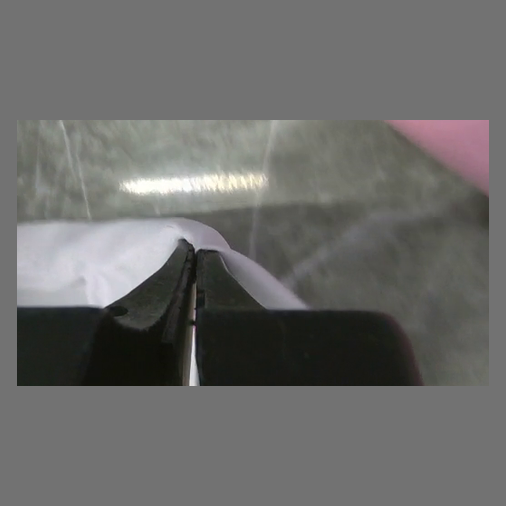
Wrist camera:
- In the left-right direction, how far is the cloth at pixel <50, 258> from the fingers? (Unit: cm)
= 13.2 to the left
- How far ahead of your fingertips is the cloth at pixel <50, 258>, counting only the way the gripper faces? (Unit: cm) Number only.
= 7.4
